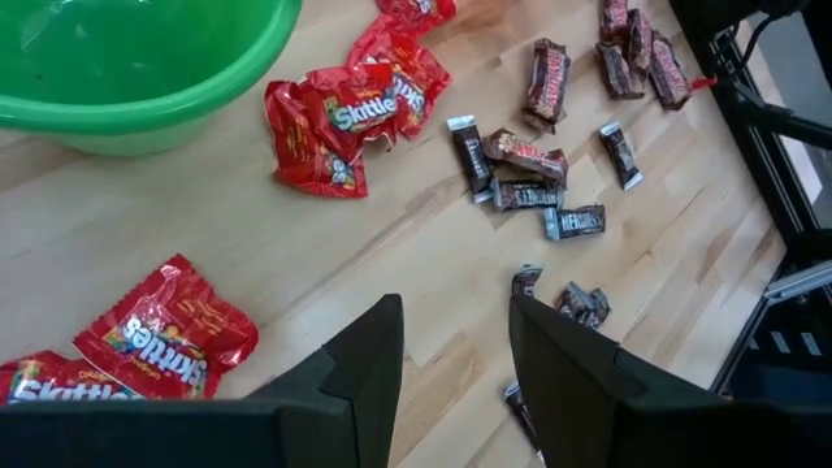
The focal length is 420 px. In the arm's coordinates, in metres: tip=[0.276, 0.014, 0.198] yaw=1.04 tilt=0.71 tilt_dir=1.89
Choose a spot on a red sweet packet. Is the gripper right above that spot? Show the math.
Red sweet packet: at (172, 337)
Where the gripper would land: (289, 308)
Offset right in the image ~ -0.068 m
Offset up in the image ~ -0.017 m
Image right, in the arm's axes = (cos(yaw), sin(yaw)) = (cos(1.04), sin(1.04)) = (0.506, 0.862)
Image up, in the arm's axes = (-sin(yaw), cos(yaw)) = (-0.862, 0.506)
Move = offset right * image right + offset up * image up = -0.068 * (0.506, 0.862) + (-0.017) * (-0.862, 0.506) = (-0.020, -0.067) m
Goal = tip + move = (0.276, 0.014) + (-0.020, -0.067) = (0.256, -0.053) m
Length of the move = sqrt((-0.020)**2 + (-0.067)**2) = 0.070 m
Lined up (within 0.02 m)? 0.070 >= 0.02, so no
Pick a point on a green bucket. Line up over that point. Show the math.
Green bucket: at (122, 69)
Where the gripper would land: (289, 308)
Offset right in the image ~ -0.108 m
Offset up in the image ~ 0.145 m
Image right, in the arm's axes = (cos(yaw), sin(yaw)) = (cos(1.04), sin(1.04)) = (0.506, 0.862)
Image up, in the arm's axes = (-sin(yaw), cos(yaw)) = (-0.862, 0.506)
Move = offset right * image right + offset up * image up = -0.108 * (0.506, 0.862) + 0.145 * (-0.862, 0.506) = (-0.180, -0.020) m
Goal = tip + move = (0.276, 0.014) + (-0.180, -0.020) = (0.096, -0.006) m
Length of the move = sqrt((-0.180)**2 + (-0.020)**2) = 0.181 m
Lined up already (within 0.02 m)? 0.181 >= 0.02, so no
